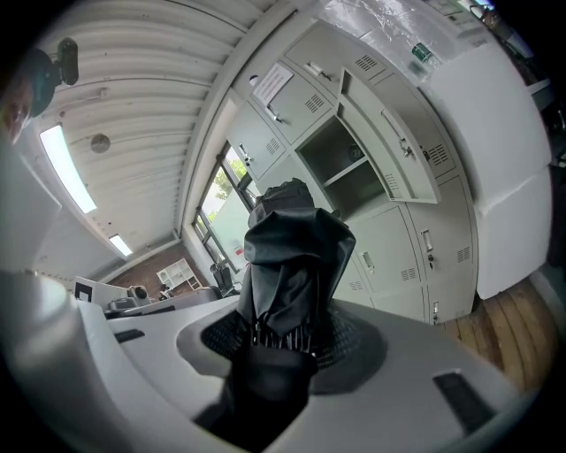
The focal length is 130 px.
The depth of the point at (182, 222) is 323.6 cm.
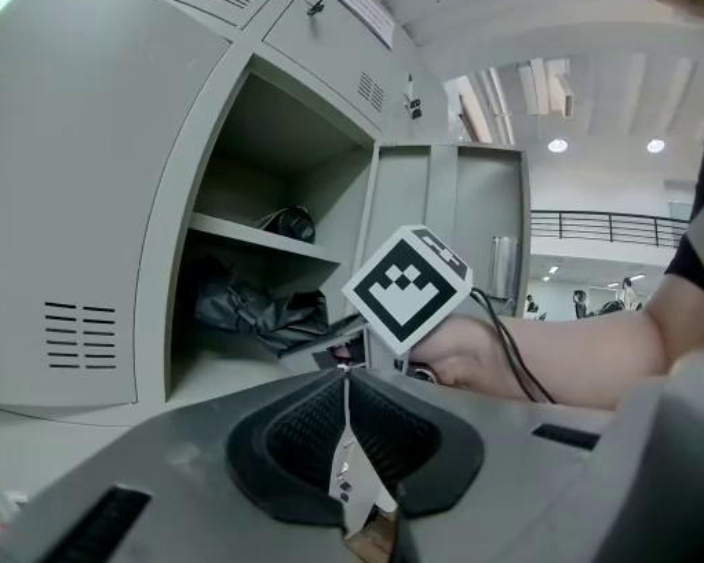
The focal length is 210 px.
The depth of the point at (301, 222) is 40.8 cm.
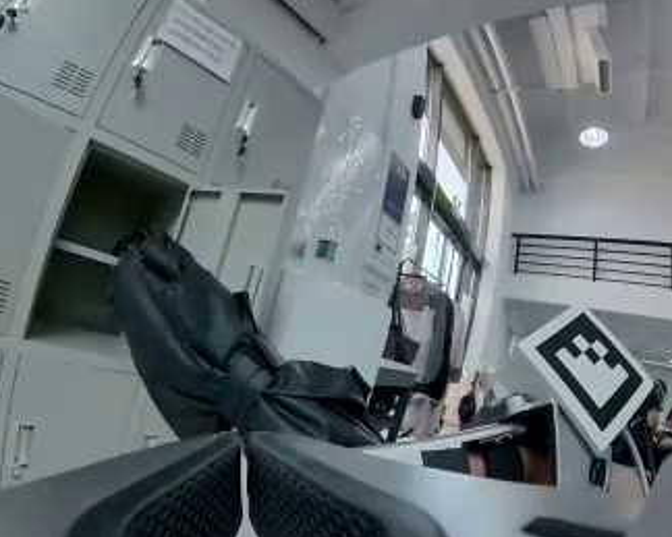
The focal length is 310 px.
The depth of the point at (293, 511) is 7.8 cm.
